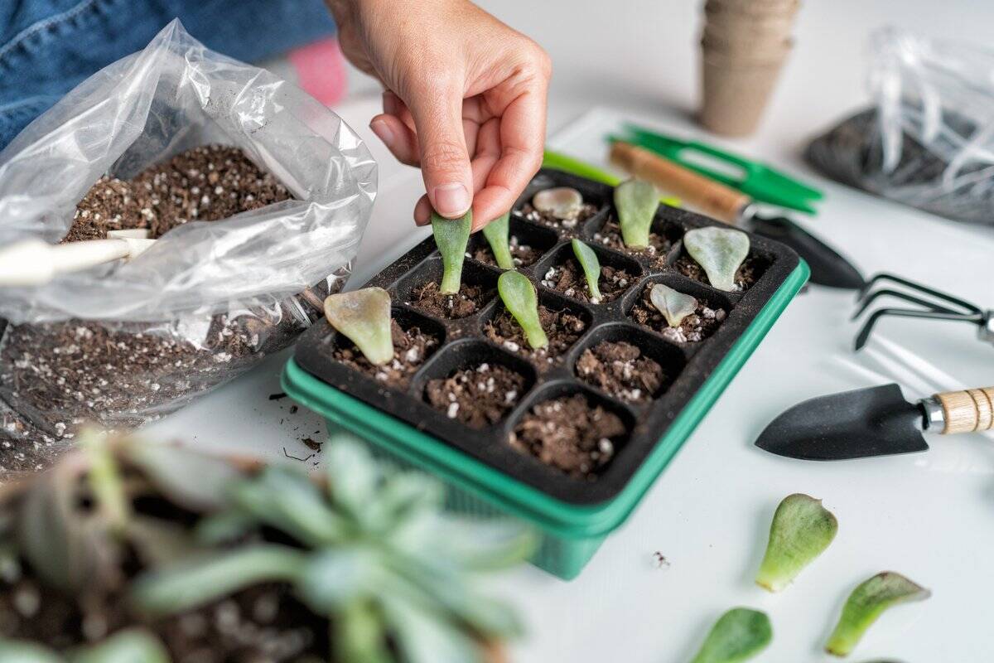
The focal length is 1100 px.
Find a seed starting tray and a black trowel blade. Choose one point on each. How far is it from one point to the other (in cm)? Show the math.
Seed starting tray: pixel (553, 379), depth ≈ 39.1 cm
Black trowel blade: pixel (846, 427), depth ≈ 42.8 cm
Difference across the image ≈ 11.8 cm
Depth difference = 42.8 - 39.1 = 3.7 cm
Total distance = sqrt(difference across the image^2 + depth difference^2) = sqrt(11.8^2 + 3.7^2) = 12.4 cm
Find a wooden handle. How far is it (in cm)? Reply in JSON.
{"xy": [681, 182], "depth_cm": 56.1}
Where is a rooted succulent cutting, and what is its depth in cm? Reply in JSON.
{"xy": [795, 539], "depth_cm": 39.4}
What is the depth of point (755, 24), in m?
0.578
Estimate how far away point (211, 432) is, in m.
0.438
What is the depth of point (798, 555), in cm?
39.0
